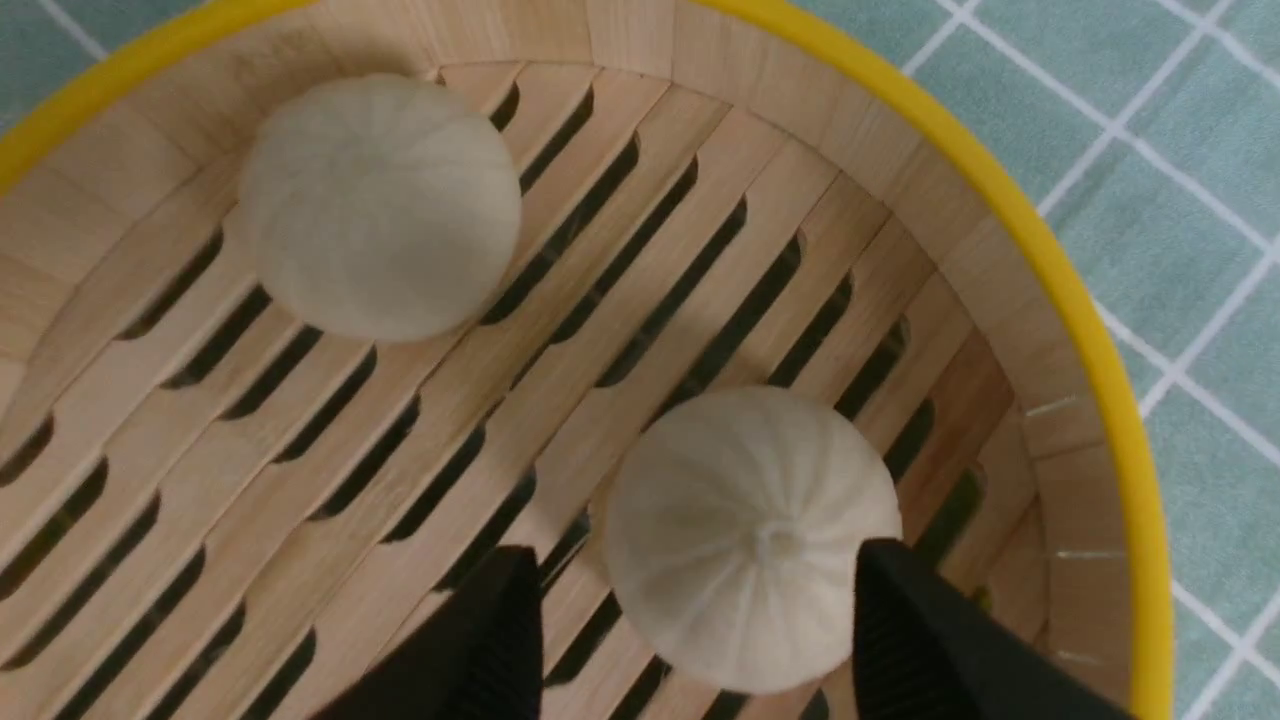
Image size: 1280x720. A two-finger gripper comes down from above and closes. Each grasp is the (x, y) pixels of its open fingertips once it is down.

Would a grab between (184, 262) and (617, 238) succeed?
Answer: Yes

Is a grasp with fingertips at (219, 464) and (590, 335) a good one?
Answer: No

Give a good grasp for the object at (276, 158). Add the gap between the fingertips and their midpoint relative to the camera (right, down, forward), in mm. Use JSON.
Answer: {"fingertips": [[246, 345], [555, 133]], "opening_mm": 75, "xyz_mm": [-52, -28, 184]}

